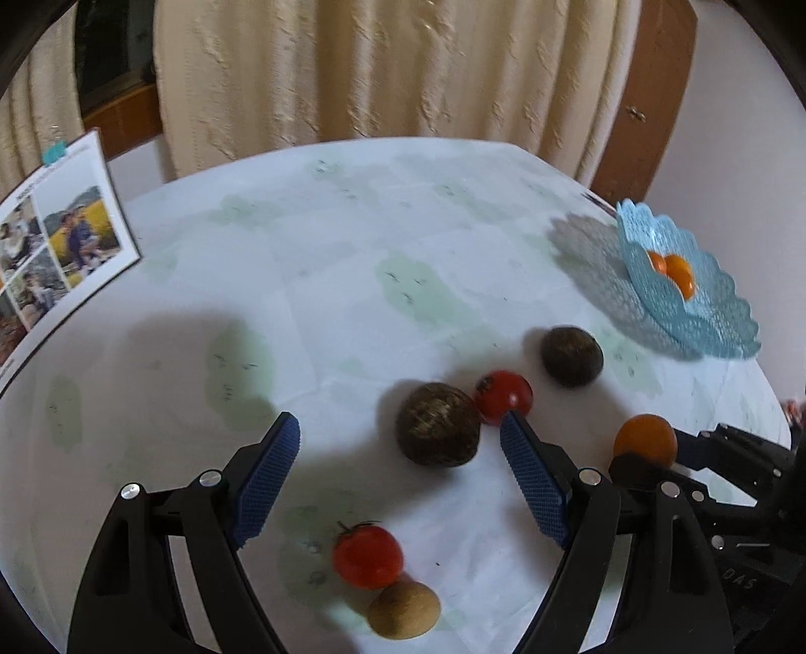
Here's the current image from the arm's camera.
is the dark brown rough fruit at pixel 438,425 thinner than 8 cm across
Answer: Yep
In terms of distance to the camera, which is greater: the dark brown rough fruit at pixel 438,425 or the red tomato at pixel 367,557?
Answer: dark brown rough fruit
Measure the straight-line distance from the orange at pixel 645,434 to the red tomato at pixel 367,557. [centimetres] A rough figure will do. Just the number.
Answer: 13
